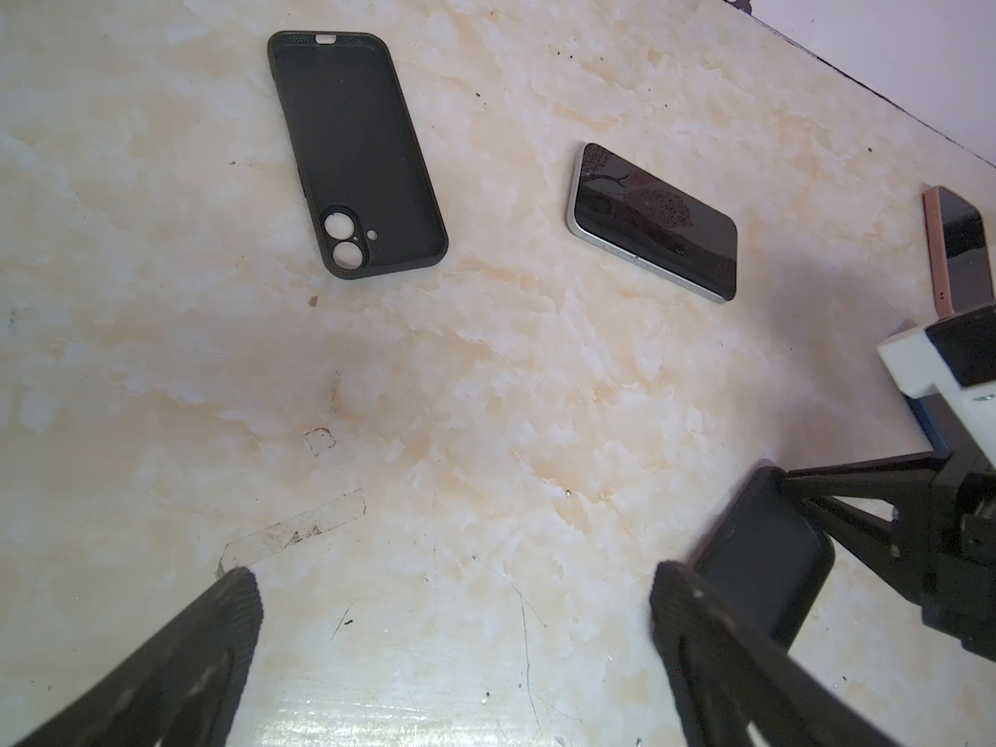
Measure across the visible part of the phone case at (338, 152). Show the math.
Real span ~ 7.5 cm
Edge pixels: (297, 165), (414, 131)
Span in the image = sqrt((414 - 297)**2 + (165 - 131)**2) = 122 px
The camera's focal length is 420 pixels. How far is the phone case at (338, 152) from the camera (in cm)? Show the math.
Distance from the camera = focal length * real span / span in the image = 420 * 7.5 / 122 = 25.8 cm
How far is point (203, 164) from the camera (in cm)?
22.4
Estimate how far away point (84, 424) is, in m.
0.183
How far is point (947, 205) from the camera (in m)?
0.434
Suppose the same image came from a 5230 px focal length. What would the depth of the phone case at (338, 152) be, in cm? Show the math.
Distance from the camera = focal length * real span / span in the image = 5230 * 7.5 / 122 = 321.5 cm
